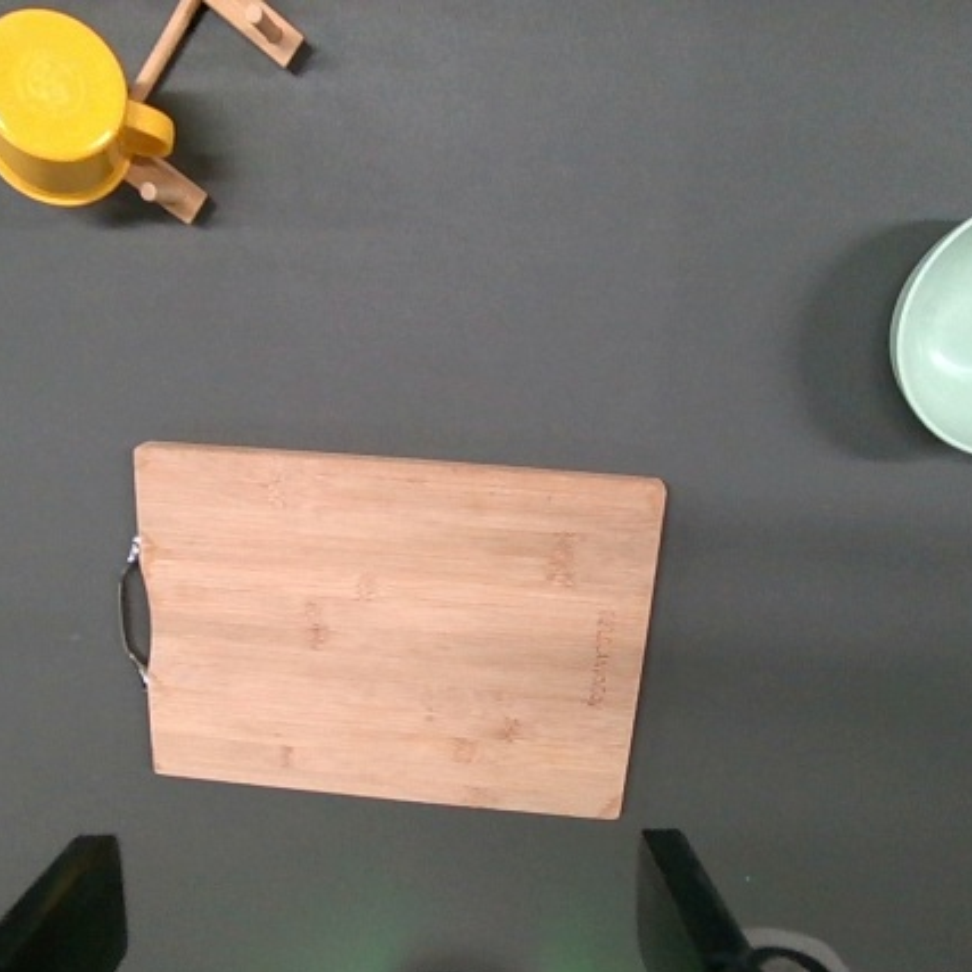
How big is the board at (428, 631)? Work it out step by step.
Physical span ≈ 32.4 cm
Opposite edges: (149, 608), (642, 649)
Span in the image = √((642 - 149)² + (649 - 608)²) = 495 px
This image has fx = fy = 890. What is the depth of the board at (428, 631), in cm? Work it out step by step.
Depth = focal length · physical span / span in the image = 890 · 32.4 / 495 = 58.3 cm
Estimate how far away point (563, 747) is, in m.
0.592
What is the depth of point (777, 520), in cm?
54.1
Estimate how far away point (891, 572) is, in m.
0.545
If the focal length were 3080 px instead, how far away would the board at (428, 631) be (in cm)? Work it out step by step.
Depth = focal length · physical span / span in the image = 3080 · 32.4 / 495 = 201.6 cm
